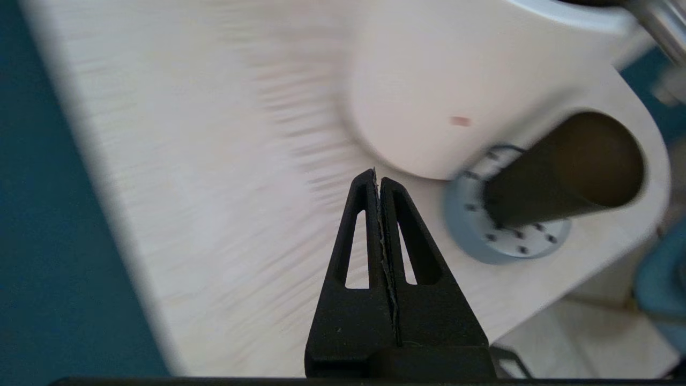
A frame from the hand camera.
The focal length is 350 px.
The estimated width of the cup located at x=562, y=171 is 6.9 cm.
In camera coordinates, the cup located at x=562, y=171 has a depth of 25.8 cm.
